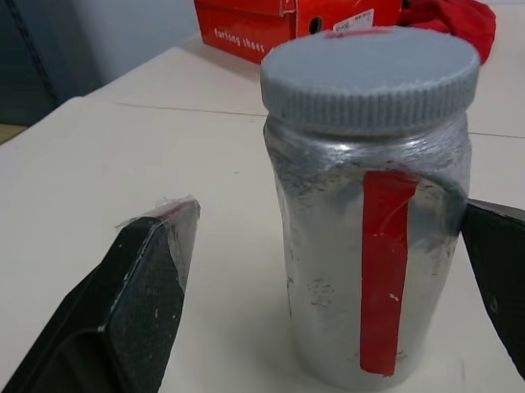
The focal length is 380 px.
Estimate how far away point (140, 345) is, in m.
0.065
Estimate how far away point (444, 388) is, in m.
0.134
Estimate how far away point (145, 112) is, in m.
0.354
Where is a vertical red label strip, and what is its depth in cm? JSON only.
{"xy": [372, 242], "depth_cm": 8.8}
